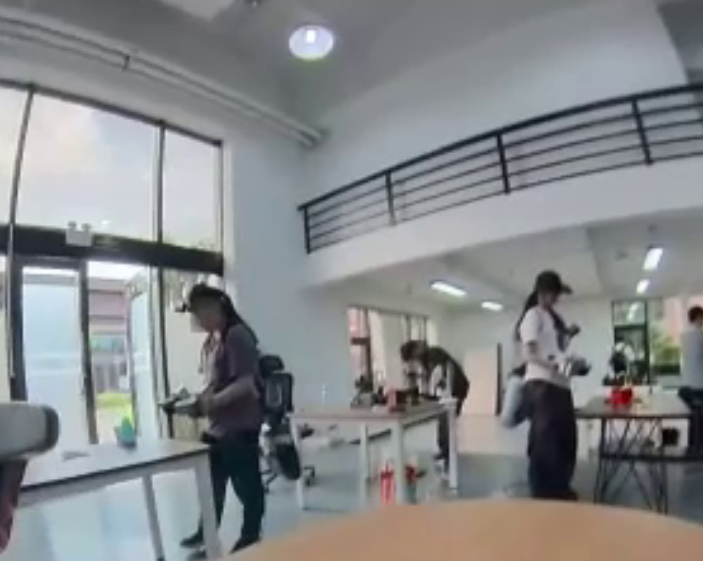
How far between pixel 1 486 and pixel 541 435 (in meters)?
2.802

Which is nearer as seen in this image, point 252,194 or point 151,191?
point 151,191

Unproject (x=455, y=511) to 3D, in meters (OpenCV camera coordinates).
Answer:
(0.222, 0.470, 0.682)

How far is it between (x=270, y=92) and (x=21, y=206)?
12.158 ft

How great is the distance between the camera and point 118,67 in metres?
3.999

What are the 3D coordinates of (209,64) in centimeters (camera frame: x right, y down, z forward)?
(-181.0, -290.0, 483.2)

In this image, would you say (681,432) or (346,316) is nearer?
(681,432)

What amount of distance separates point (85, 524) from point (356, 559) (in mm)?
2944

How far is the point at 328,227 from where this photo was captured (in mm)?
5718

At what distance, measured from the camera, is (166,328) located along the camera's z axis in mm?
4185

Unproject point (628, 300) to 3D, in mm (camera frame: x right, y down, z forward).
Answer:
(5227, 142, 6461)

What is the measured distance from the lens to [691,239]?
393.4 cm

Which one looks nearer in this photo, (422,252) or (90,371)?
(90,371)

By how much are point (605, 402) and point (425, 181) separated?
3433mm

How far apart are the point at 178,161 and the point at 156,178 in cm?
47.3

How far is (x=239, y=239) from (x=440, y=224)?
253.2 centimetres

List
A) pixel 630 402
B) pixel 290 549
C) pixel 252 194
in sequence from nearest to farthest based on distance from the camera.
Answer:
1. pixel 290 549
2. pixel 630 402
3. pixel 252 194

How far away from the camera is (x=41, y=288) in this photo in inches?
128.02

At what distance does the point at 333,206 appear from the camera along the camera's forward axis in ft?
18.718

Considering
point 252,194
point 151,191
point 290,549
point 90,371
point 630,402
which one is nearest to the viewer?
point 290,549

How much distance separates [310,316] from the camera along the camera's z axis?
572.4 centimetres

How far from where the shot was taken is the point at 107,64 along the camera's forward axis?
392.7 centimetres

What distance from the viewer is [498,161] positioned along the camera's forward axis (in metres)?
4.293
